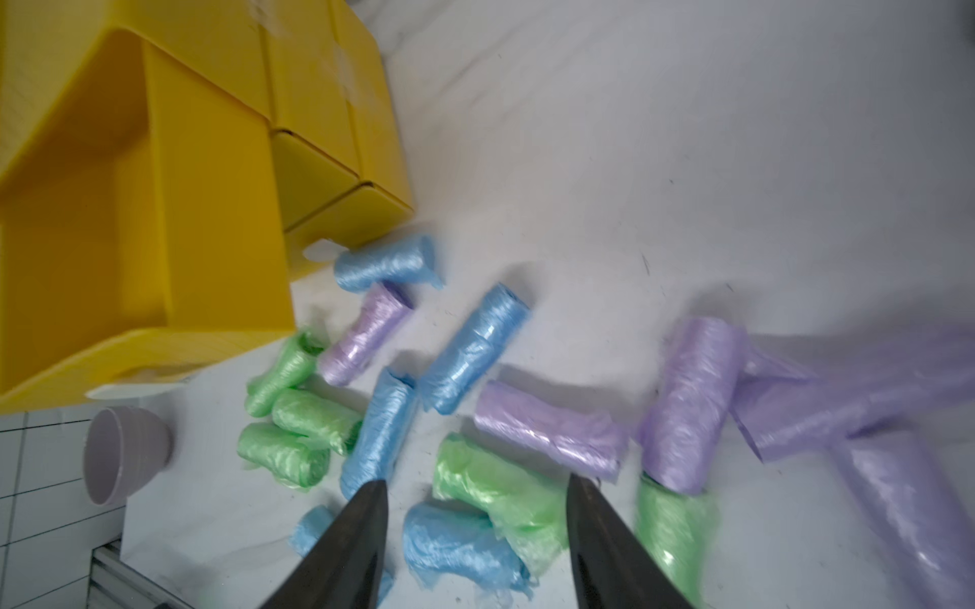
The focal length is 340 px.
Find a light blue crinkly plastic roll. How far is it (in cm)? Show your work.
Position in the image: (391, 411)
Opposite edges: (360, 429), (401, 446)
Size in the image = sqrt((401 - 360)**2 + (446 - 429)**2) = 44 px
True size ~ 3.9 cm
Distance from the camera = focal length * true size / size in the image = 340 * 3.9 / 44 = 30.1 cm
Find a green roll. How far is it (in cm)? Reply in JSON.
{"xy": [310, 415], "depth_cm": 33.0}
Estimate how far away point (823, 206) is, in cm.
20.9
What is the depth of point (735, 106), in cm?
23.5
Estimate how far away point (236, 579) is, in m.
0.40
